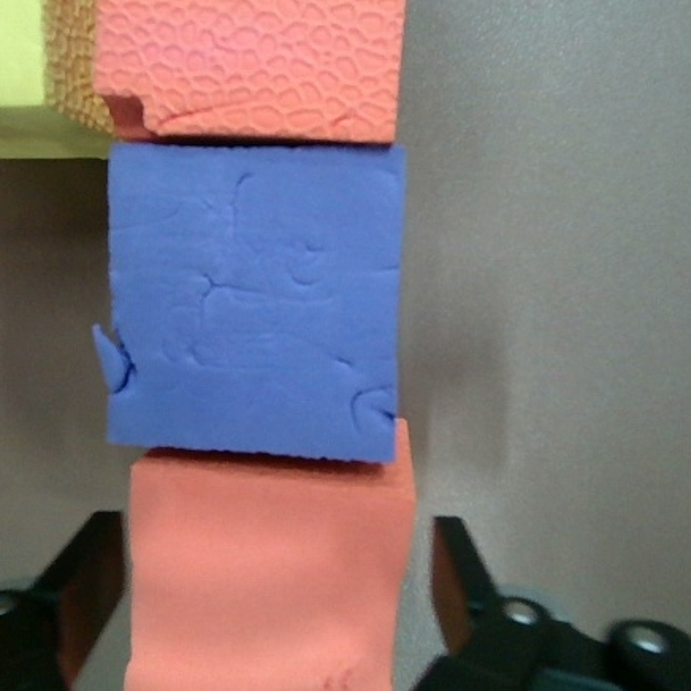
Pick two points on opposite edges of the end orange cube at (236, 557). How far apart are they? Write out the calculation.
Actual size ≈ 5.7 cm
Endpoints: (130, 557), (408, 557)
Size in pixels = 408 − 130 = 278 px
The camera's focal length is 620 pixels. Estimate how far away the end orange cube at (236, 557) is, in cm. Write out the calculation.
Distance from the camera = focal length × actual size ÷ size in pixels = 620 × 5.7 ÷ 278 = 12.7 cm
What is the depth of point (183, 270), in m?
0.121
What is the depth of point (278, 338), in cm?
12.0
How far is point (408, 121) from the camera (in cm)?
17.0
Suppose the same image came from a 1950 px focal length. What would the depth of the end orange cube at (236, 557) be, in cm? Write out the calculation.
Distance from the camera = focal length × actual size ÷ size in pixels = 1950 × 5.7 ÷ 278 = 40.0 cm
